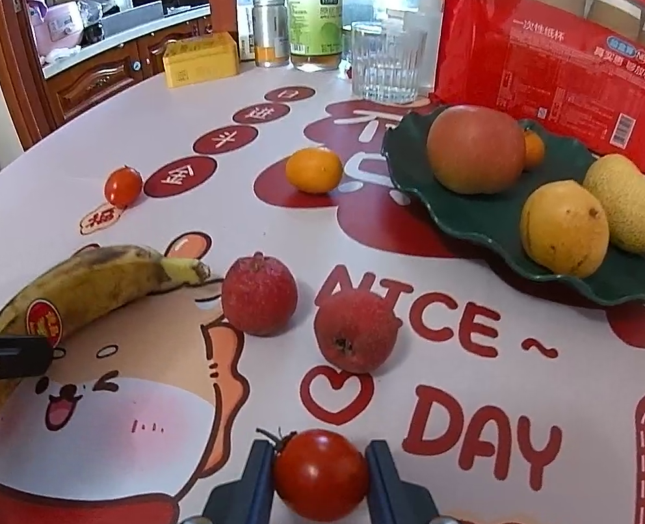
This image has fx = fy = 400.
- estimated 3D distance, the spot at (549, 491) to the tomato at (320, 472): 10.0 centimetres
- camera depth of the tomato at (320, 472): 9.6 centimetres
- camera range to the spot at (522, 374): 16.1 centimetres
- range to the spot at (196, 447): 13.6 centimetres
